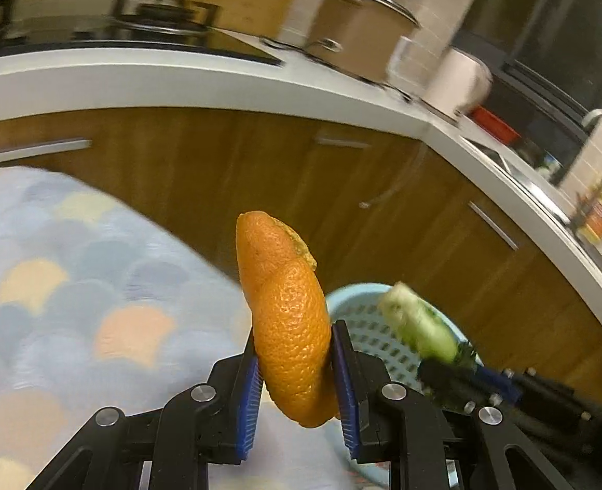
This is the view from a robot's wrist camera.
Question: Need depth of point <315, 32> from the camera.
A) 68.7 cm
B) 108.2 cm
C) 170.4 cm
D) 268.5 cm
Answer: A

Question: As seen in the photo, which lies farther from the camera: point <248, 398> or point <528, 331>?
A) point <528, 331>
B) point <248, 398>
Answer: A

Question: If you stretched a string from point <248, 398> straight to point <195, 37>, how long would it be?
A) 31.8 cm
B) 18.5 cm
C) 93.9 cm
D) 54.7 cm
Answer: D

